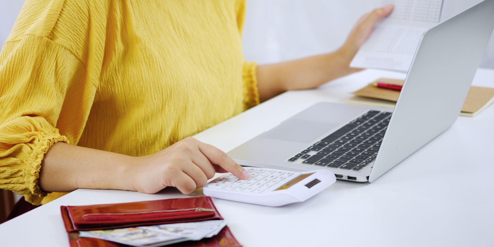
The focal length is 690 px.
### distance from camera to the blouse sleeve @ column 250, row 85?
roughly 132.2 centimetres

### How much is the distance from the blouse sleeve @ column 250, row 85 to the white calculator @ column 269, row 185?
roughly 55.0 centimetres

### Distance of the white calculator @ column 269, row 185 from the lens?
roughly 79.1 centimetres

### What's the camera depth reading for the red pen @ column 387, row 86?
roughly 125.9 centimetres

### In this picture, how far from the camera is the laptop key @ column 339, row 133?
roughly 98.8 centimetres

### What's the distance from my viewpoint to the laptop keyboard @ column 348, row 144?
roughly 93.6 centimetres

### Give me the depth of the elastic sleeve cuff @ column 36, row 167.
roughly 83.2 centimetres

